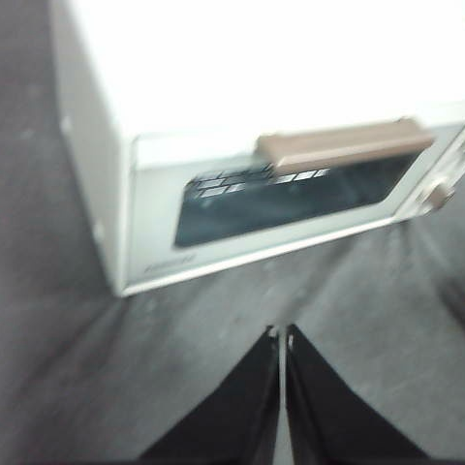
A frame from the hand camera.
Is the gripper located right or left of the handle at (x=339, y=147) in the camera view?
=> Left.
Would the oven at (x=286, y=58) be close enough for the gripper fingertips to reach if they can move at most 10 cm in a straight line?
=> Nope.
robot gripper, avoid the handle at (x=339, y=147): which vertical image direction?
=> Down.
